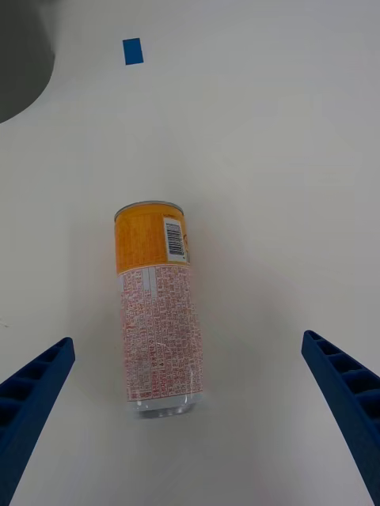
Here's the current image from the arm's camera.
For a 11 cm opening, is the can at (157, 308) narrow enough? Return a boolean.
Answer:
true
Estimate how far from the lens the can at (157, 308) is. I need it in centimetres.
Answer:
18.8 cm
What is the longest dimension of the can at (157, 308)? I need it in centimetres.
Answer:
13.2 cm
